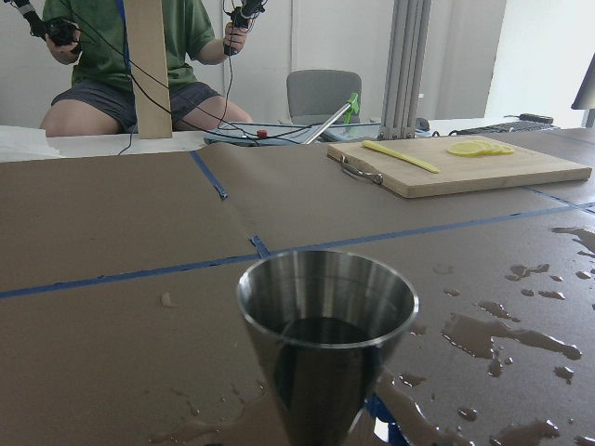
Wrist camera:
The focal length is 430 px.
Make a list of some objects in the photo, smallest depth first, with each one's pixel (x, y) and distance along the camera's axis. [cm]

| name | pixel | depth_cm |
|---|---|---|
| stainless steel cup | [322, 326] | 13.8 |
| wooden cutting board | [456, 175] | 58.3 |
| yellow lemon slice | [475, 148] | 69.9 |
| yellow knife | [368, 144] | 70.7 |
| gray chair | [314, 96] | 246.5 |

